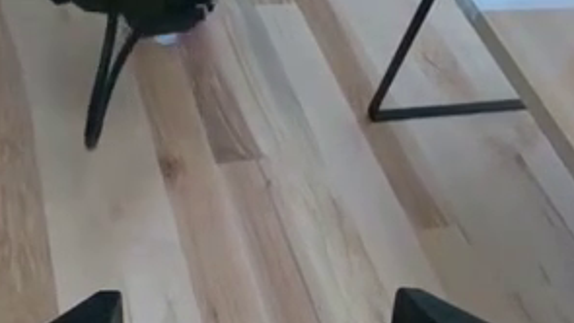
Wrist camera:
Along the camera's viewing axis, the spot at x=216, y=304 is 405 millimetres out.
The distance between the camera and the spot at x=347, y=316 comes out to 423 millimetres.
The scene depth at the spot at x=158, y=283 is 403 millimetres.
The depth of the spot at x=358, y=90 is 572 millimetres.
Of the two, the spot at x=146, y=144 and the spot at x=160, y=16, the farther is the spot at x=146, y=144.
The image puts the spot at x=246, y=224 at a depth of 451 millimetres.
